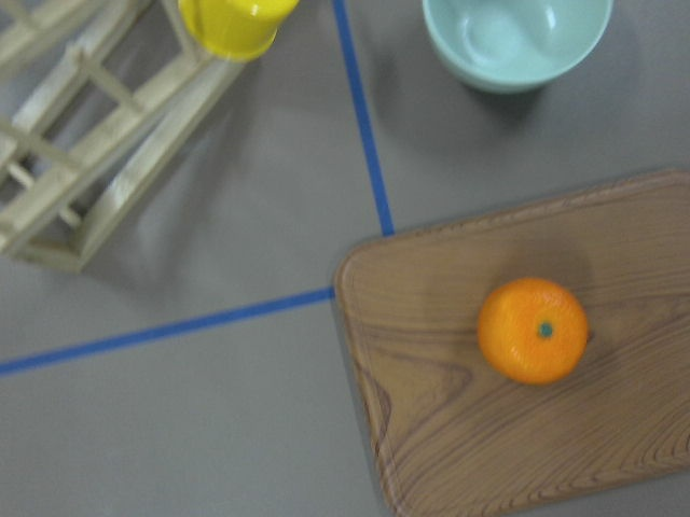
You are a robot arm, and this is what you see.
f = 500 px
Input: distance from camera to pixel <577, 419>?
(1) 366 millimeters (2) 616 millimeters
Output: (1) 366 millimeters
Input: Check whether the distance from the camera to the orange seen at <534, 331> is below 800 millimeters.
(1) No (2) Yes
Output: (2) Yes
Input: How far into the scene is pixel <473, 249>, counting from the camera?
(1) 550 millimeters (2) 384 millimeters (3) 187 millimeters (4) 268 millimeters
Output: (2) 384 millimeters
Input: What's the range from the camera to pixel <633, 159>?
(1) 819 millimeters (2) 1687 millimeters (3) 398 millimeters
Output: (3) 398 millimeters
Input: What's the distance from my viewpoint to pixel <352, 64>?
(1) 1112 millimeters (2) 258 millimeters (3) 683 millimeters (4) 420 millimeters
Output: (4) 420 millimeters
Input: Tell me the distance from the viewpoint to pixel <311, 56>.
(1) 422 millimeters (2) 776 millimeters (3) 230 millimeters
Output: (1) 422 millimeters
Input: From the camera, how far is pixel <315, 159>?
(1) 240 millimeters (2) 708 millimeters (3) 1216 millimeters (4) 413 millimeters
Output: (4) 413 millimeters
